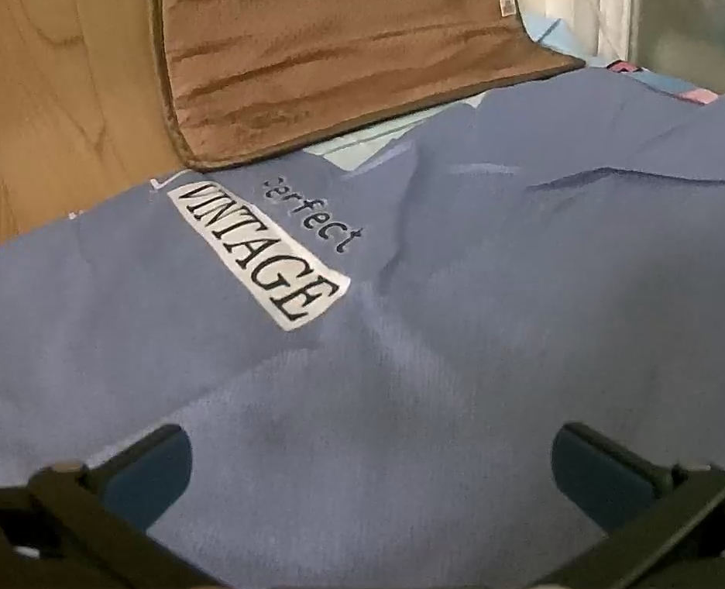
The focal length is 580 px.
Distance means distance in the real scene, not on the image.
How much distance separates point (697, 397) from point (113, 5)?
416mm

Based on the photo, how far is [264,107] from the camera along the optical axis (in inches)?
16.05

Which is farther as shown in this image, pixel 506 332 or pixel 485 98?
pixel 485 98

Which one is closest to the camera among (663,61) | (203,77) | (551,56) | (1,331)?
(1,331)

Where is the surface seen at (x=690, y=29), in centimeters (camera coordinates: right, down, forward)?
(35.2, -28.6, 49.7)

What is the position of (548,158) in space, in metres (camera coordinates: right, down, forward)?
(0.101, -0.075, 0.298)

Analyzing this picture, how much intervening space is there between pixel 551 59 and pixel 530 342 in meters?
0.378

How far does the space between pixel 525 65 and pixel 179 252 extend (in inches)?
13.17

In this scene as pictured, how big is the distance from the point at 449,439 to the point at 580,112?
10.57 inches

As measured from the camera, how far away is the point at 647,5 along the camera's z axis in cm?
52.4

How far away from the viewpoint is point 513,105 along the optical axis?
1.162 feet

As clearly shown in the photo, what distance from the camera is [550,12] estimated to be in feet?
1.866

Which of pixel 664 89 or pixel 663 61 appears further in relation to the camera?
pixel 663 61

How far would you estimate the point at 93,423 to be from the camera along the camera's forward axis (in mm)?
185

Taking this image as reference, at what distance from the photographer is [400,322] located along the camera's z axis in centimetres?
20.2

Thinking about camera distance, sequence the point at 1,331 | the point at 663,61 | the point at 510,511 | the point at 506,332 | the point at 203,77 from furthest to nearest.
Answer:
the point at 663,61 > the point at 203,77 > the point at 1,331 > the point at 506,332 > the point at 510,511

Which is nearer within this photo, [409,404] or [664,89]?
[409,404]

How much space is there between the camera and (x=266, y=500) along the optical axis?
156 millimetres

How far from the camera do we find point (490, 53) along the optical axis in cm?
49.7

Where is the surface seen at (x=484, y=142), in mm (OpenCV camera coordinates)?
(70, -87, 316)

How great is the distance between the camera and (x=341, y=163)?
33.2cm

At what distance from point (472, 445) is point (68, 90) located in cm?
36.3

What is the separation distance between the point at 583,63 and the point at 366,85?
0.203m
